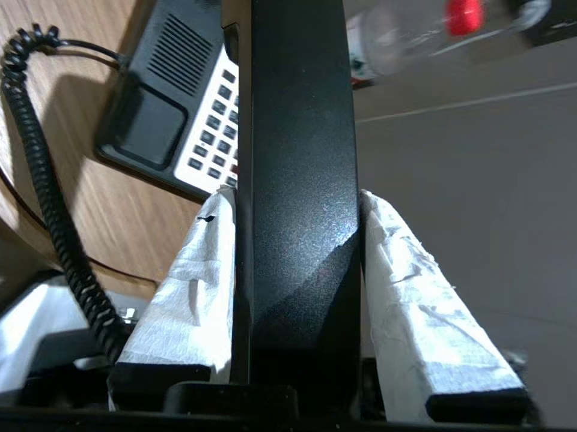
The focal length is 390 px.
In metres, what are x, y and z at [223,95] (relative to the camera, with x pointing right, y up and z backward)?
(-0.061, 0.114, -0.368)

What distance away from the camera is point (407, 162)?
1097 mm

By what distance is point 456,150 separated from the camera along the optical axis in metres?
1.019

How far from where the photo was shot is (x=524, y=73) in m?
0.892

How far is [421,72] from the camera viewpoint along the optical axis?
90.6cm

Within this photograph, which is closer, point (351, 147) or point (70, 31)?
point (351, 147)

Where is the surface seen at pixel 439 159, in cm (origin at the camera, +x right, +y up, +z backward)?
(38.9, 14.7, -104.5)

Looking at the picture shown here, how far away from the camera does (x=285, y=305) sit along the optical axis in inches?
3.71

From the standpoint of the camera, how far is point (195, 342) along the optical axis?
2.58 inches

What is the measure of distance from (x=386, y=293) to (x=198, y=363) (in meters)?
0.041

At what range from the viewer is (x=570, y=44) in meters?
0.785

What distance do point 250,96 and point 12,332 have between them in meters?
0.628

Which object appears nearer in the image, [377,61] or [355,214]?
[355,214]

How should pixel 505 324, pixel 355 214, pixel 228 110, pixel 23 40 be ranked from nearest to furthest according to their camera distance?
pixel 355 214 < pixel 23 40 < pixel 228 110 < pixel 505 324

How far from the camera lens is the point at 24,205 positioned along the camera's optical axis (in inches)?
11.09

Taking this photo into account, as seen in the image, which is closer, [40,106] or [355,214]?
[355,214]

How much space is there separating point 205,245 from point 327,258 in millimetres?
31

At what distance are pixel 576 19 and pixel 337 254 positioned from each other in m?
0.837

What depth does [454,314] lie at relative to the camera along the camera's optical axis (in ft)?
0.242

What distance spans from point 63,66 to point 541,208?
2.966 ft

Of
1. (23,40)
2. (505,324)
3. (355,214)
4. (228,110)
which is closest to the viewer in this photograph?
(355,214)

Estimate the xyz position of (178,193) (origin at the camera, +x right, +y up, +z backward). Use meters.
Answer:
(-0.105, 0.022, -0.373)
